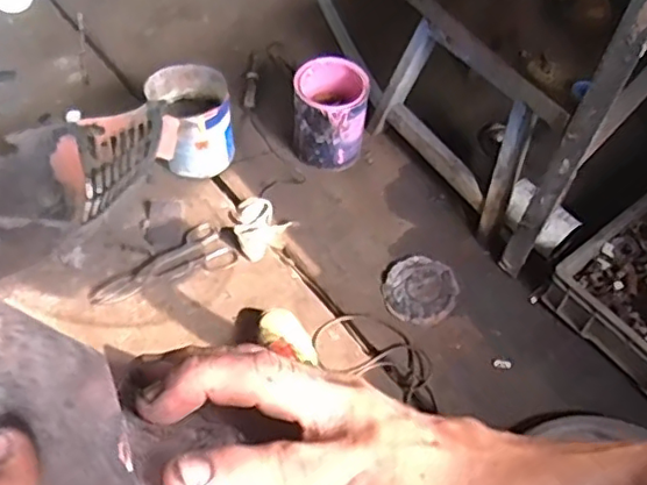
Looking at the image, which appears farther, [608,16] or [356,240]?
[356,240]

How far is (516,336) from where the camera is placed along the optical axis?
133.0 cm

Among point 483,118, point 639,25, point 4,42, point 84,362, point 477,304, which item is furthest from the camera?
point 4,42

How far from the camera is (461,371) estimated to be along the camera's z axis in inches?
50.10

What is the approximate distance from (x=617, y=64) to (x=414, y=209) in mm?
588

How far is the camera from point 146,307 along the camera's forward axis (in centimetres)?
132.7

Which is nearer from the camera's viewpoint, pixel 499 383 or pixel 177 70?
pixel 499 383

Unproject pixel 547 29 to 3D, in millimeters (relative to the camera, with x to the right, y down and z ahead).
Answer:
(433, -411, 1303)

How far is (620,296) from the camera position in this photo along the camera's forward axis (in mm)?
1287

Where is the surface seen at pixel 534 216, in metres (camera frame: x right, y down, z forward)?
(0.384, -0.047, 1.229)

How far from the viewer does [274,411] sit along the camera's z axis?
10.22 inches

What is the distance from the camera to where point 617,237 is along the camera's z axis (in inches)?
52.91

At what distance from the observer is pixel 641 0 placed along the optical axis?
0.878 meters

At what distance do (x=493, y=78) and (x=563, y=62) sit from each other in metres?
0.154

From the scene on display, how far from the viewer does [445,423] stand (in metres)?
0.324

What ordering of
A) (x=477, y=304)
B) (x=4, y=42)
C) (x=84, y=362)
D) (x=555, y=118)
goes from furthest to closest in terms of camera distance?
(x=4, y=42), (x=477, y=304), (x=555, y=118), (x=84, y=362)

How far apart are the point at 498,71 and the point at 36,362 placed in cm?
102.0

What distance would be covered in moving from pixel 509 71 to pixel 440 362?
541mm

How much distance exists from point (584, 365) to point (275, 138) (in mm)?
805

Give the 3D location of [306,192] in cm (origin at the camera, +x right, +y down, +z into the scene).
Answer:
(-3.7, -10.9, 148.9)

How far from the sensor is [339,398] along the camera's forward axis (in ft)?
0.882

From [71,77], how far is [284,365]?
1.584 m

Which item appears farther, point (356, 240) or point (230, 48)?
point (230, 48)
